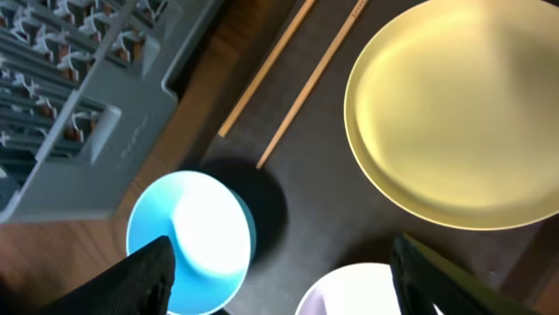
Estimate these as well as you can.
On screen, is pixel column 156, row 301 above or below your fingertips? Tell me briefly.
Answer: In the picture, pixel column 156, row 301 is below the fingertips.
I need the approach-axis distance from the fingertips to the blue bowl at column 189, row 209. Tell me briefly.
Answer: About 16.4 cm.
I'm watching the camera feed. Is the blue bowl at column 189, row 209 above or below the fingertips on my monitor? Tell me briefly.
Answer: The blue bowl at column 189, row 209 appears above the fingertips in the camera image.
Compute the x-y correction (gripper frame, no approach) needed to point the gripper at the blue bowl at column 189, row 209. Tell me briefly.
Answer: Shift 8.9 cm left and 9.5 cm down.
